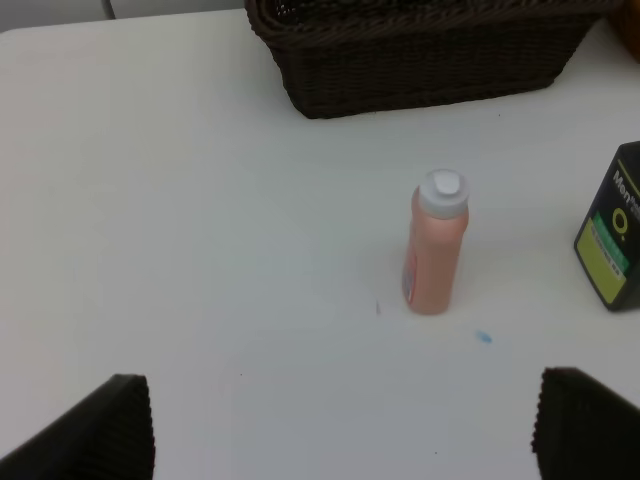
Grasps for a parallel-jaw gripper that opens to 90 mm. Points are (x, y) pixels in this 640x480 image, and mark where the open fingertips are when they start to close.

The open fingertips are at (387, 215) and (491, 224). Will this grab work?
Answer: Yes

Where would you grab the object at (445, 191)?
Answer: [[392, 216], [485, 229]]

